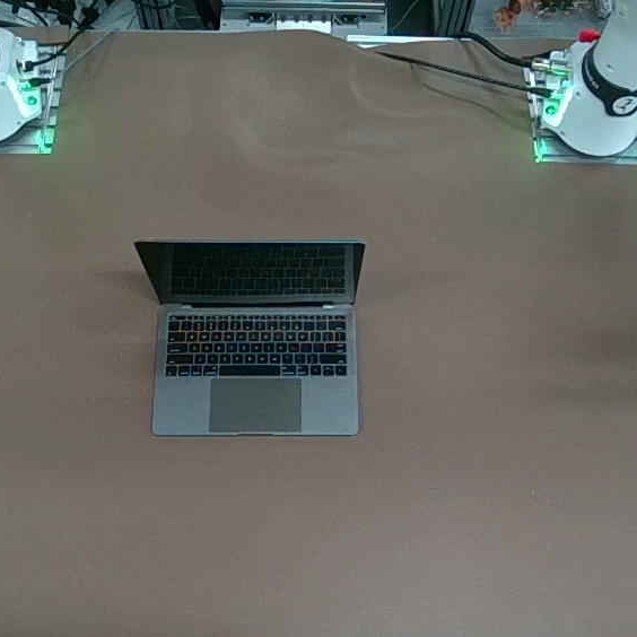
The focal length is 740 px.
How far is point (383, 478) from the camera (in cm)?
107.3
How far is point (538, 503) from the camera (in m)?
1.062
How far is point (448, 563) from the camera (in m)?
1.033
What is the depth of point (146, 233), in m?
1.208
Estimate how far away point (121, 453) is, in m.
1.085
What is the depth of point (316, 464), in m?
1.081
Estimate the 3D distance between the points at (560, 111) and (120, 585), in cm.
103.4
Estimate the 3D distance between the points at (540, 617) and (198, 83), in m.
1.026
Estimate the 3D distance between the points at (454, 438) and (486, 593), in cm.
22.5
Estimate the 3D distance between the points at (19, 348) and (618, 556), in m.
0.934
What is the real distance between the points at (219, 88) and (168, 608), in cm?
87.2
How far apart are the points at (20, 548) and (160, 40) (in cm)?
91.5
